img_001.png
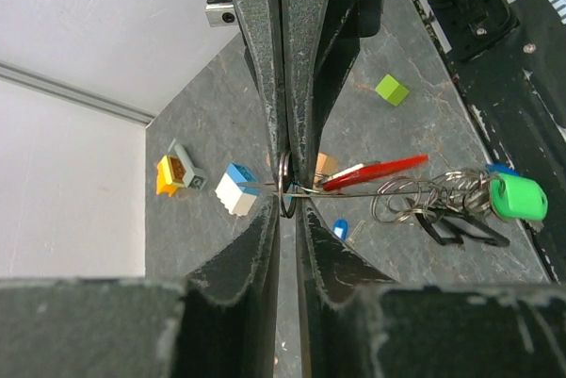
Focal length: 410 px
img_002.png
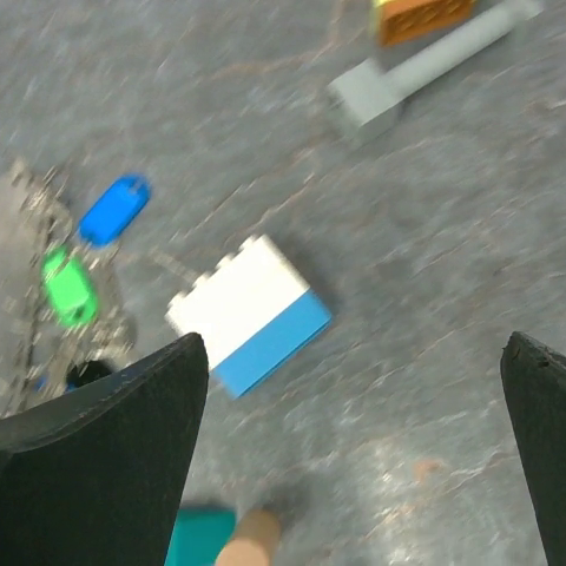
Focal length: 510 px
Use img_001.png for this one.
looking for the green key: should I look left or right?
right
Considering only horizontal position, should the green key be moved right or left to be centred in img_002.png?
right
